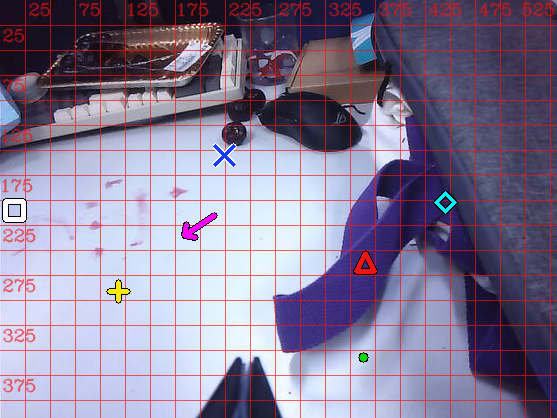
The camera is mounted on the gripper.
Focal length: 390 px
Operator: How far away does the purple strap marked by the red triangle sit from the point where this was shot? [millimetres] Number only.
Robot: 220
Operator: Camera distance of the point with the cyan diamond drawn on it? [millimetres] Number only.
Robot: 257
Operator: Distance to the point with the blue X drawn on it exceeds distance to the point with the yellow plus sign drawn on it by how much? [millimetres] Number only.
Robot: 135
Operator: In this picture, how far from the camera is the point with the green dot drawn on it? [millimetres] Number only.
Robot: 228
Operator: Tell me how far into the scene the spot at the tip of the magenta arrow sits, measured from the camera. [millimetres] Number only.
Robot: 338
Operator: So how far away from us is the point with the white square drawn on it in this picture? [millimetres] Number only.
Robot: 416
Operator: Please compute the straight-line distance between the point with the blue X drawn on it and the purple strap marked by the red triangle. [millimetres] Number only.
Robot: 257
